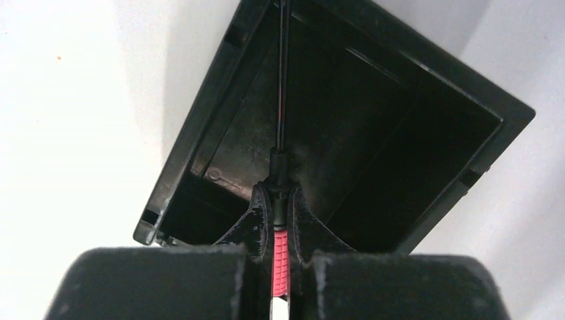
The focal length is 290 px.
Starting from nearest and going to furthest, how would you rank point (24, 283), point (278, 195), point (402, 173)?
point (278, 195), point (402, 173), point (24, 283)

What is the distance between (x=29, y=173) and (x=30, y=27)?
0.329 ft

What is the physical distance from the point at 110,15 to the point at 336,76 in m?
0.140

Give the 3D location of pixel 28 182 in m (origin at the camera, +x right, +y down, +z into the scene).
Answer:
(-0.187, 0.016, 0.207)

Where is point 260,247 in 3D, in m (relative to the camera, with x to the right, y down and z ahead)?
(-0.006, 0.022, 0.074)

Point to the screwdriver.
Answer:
(280, 257)

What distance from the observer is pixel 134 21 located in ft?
0.555

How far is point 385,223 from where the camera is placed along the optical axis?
0.172m

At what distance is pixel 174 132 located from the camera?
19.4cm

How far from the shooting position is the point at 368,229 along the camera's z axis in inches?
7.18

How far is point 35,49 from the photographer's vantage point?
17.4cm

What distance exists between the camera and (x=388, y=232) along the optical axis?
0.168 metres

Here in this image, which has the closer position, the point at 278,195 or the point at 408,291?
the point at 408,291

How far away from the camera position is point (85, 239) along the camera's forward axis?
0.226 m

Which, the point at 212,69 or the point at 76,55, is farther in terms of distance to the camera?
the point at 76,55

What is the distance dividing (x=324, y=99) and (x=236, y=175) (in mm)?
80

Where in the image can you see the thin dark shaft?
[282,80]

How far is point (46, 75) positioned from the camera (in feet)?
0.589
